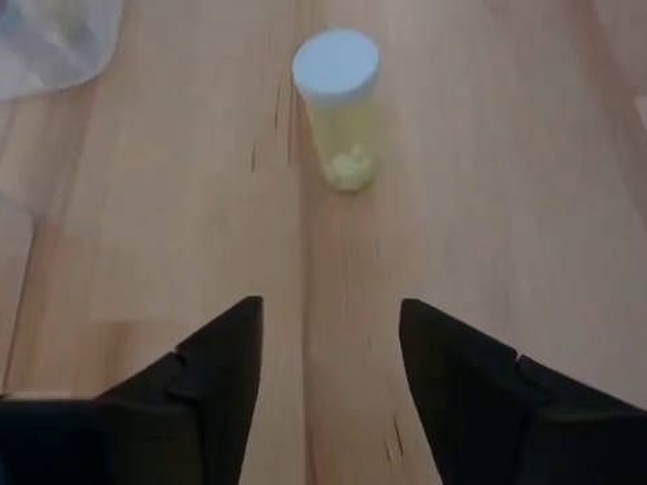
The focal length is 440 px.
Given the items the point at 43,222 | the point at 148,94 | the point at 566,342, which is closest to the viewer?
the point at 566,342

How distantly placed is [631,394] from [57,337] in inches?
8.66

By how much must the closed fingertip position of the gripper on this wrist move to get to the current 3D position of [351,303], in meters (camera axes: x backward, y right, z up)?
(-0.063, 0.007, -0.004)

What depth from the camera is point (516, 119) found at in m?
0.195

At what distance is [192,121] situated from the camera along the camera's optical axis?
0.217m

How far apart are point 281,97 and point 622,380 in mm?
182

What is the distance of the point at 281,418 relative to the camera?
159 millimetres

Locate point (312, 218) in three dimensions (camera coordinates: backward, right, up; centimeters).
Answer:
(-18.8, -0.5, 1.0)

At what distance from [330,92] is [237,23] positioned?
0.139 metres

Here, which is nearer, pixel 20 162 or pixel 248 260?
pixel 248 260

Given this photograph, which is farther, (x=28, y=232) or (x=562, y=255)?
(x=28, y=232)

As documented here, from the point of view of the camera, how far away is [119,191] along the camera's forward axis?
206mm

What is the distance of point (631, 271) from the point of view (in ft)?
0.543

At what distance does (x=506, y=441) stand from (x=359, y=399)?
9.9 cm

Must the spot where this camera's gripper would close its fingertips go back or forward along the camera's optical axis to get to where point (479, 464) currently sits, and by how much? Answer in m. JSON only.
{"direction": "back", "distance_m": 0.038}

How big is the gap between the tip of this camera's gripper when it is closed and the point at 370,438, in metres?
0.066

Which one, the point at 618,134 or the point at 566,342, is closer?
the point at 566,342

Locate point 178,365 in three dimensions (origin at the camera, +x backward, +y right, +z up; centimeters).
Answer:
(-6.8, -2.3, -2.0)

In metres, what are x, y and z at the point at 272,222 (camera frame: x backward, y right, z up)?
(-0.190, -0.022, 0.009)

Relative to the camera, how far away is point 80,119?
0.229 m

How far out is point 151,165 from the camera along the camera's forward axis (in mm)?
210

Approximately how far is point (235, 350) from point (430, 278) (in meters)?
0.113

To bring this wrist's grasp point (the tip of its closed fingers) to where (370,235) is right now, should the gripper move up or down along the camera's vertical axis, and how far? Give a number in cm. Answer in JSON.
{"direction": "up", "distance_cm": 2.3}

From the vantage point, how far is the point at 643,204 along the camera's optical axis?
17.4cm

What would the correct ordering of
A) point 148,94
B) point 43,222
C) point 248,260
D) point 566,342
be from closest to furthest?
point 566,342 → point 248,260 → point 43,222 → point 148,94

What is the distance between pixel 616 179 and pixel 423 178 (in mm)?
75

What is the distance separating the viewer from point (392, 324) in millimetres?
167
